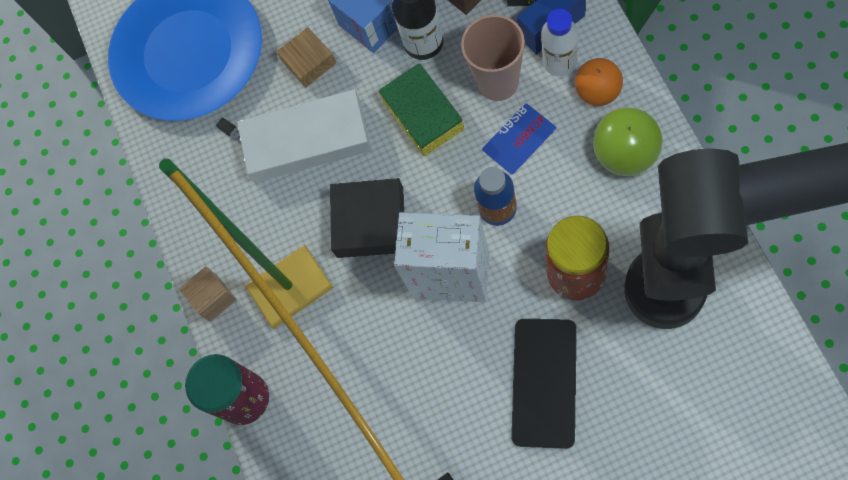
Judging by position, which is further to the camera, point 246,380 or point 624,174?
point 624,174

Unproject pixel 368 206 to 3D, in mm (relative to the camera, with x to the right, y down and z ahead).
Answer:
(-69, -42, 1298)

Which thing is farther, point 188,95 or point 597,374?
point 188,95

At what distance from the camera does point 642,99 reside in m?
1.332

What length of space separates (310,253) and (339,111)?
0.188 metres

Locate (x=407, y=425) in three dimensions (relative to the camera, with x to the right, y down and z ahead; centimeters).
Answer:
(-2.0, 22.2, 125.0)

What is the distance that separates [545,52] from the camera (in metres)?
1.312

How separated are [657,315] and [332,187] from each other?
1.401ft

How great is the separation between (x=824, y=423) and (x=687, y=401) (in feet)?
0.502

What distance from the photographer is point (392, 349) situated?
1.279m

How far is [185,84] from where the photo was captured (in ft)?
4.657

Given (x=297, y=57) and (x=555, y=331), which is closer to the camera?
(x=555, y=331)

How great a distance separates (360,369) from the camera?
1277 millimetres

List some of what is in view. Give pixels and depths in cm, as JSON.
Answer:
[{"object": "plug", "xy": [228, 128], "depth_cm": 138.8}, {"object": "cube", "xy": [207, 294], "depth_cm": 128.4}]

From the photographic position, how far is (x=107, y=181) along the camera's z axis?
2.443m

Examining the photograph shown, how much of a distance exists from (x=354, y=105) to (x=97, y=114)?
1350mm

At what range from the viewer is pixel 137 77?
1426mm

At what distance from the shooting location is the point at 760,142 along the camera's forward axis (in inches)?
89.17
